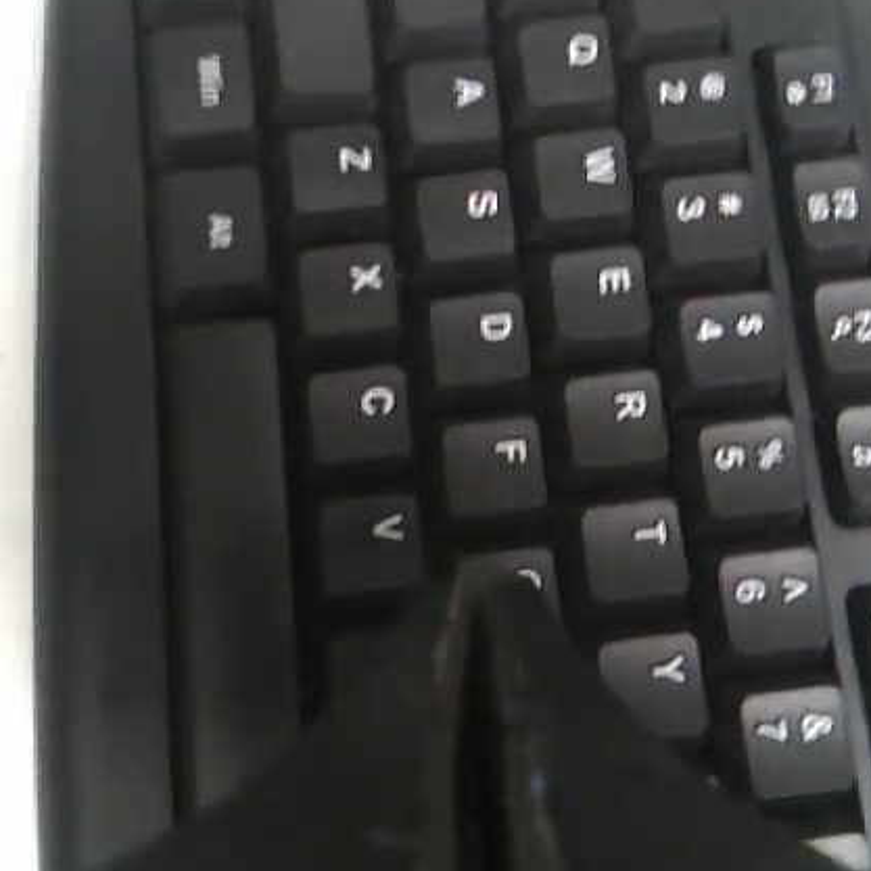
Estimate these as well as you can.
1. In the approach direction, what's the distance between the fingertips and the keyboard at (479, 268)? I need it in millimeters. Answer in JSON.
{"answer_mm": 55}
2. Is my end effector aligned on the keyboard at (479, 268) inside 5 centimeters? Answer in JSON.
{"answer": true}
